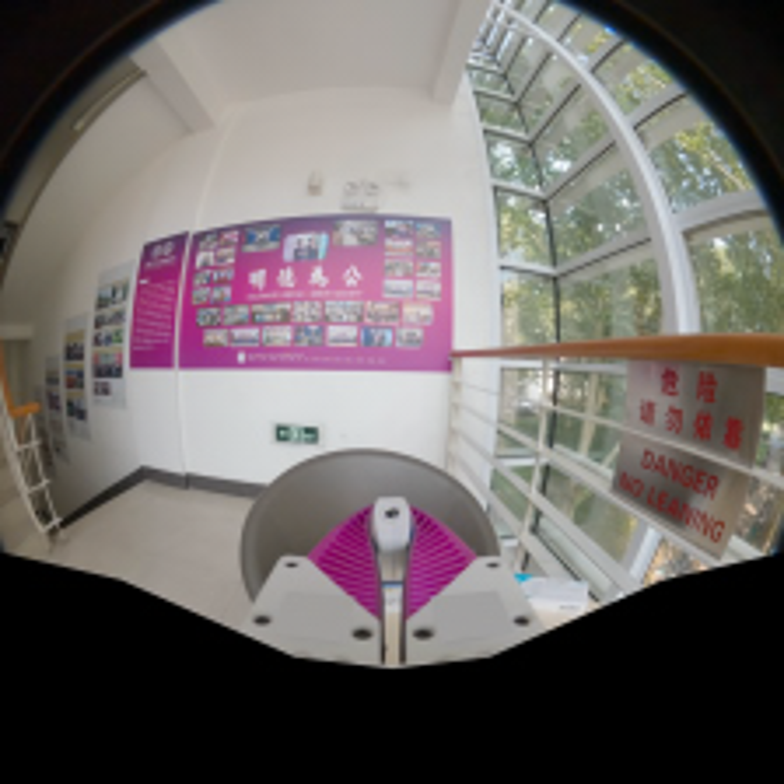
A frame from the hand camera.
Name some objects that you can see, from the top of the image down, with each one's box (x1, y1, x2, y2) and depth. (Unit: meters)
1. purple photo poster: [178, 214, 452, 371]; 2.144 m
2. purple photo poster: [130, 234, 189, 368]; 1.992 m
3. green exit sign: [273, 424, 318, 444]; 2.233 m
4. white paper: [522, 578, 588, 612]; 0.356 m

